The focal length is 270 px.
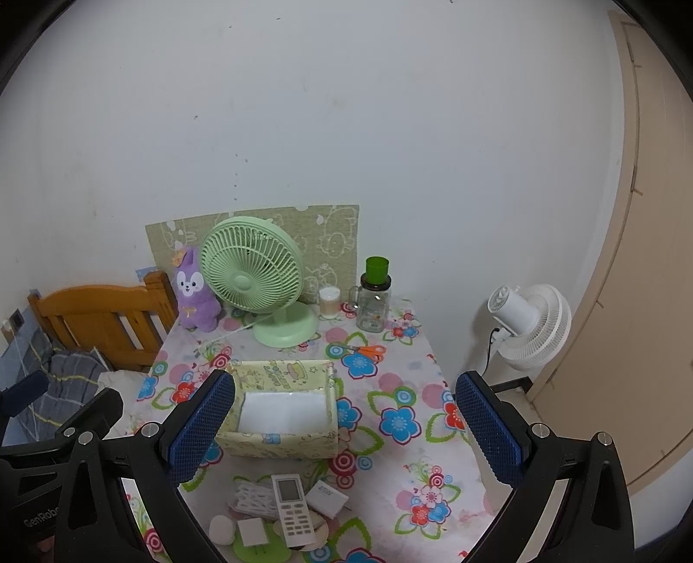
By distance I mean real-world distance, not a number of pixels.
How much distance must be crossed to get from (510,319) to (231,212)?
2.691 ft

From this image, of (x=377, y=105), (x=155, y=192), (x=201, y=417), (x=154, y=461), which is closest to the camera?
(x=154, y=461)

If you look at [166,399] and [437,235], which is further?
[437,235]

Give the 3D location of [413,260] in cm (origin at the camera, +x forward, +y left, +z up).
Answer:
(73.8, -19.6, 10.2)

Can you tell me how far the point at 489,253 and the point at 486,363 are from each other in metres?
0.37

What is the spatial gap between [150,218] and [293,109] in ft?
1.54

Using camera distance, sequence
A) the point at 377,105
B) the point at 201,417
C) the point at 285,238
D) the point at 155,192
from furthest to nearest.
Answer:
1. the point at 155,192
2. the point at 377,105
3. the point at 285,238
4. the point at 201,417

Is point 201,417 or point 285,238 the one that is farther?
point 285,238

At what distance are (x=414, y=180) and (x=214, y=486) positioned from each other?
2.573 feet

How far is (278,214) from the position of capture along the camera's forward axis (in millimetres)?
624

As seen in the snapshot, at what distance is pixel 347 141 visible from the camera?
54.0 centimetres

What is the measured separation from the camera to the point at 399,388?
52.7 cm

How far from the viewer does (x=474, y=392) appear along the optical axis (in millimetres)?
89

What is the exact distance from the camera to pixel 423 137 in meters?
0.54

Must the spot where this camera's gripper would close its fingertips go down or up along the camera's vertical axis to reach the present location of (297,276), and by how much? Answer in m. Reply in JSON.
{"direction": "up", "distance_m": 0.073}

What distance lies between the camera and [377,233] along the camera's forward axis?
680 mm

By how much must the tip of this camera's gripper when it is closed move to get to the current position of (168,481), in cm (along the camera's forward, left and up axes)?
(-8.5, 4.6, -1.1)

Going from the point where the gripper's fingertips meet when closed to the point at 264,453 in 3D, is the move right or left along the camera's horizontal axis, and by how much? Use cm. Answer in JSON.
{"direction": "left", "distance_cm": 13.3}

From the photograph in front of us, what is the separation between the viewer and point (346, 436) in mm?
437

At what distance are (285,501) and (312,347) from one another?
376 mm

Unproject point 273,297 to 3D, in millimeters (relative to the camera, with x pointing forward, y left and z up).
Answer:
(497, 135, -2)

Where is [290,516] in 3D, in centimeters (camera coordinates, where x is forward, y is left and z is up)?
(27.5, 7.6, -31.0)

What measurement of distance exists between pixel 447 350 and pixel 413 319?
366 mm

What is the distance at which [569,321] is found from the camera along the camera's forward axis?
22.52 inches

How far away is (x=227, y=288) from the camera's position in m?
0.48

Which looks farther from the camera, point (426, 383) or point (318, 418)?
point (426, 383)

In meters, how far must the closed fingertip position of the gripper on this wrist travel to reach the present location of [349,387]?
0.43
